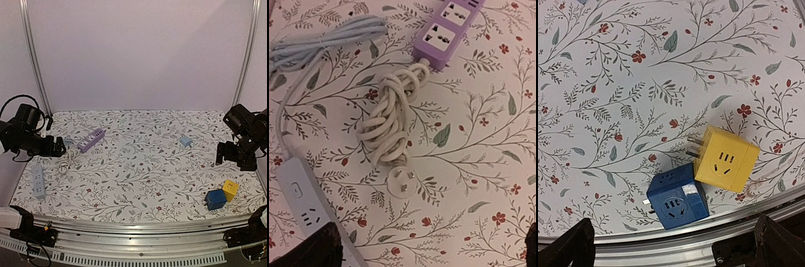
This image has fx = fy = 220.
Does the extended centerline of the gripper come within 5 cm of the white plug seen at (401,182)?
Nope
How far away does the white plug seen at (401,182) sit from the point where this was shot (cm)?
Approx. 26 cm
